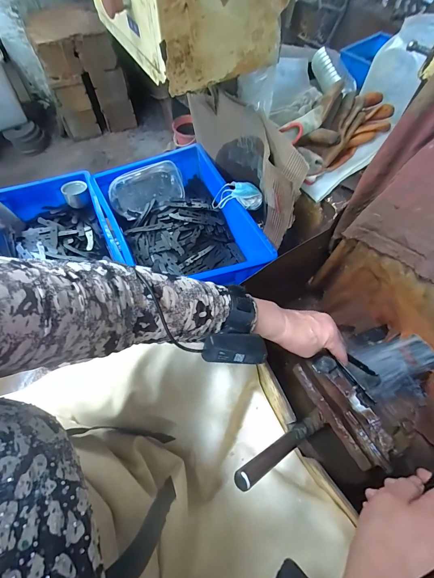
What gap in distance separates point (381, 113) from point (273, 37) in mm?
247

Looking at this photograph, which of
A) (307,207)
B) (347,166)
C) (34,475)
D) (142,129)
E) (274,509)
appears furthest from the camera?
(142,129)

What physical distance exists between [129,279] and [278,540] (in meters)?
0.354

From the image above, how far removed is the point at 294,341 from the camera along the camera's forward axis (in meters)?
0.405

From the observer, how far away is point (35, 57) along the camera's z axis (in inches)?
67.33

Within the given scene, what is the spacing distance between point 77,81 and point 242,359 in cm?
205.9

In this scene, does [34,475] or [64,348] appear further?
[64,348]

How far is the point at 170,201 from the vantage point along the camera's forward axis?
2.584 feet

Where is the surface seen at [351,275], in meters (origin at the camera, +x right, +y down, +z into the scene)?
(0.233, -0.024, 0.507)

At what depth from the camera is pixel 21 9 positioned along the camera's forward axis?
164.0cm

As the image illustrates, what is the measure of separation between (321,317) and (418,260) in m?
0.147

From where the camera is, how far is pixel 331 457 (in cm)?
46.2

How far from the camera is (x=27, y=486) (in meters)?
0.175

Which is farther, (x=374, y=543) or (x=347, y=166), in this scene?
(x=347, y=166)

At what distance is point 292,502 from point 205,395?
0.175 metres

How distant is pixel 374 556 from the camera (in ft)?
0.868

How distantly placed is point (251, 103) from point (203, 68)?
148 millimetres

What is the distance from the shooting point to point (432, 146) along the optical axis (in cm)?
37.3

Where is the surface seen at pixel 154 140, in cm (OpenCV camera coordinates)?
(-44.0, -105.1, 206.7)

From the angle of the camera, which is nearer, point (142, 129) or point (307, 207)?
point (307, 207)

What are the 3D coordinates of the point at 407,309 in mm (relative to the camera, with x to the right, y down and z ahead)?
(285, 31, 437)

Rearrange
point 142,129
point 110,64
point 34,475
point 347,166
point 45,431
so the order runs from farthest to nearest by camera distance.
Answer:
point 142,129, point 110,64, point 347,166, point 45,431, point 34,475

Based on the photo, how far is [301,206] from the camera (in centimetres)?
60.9
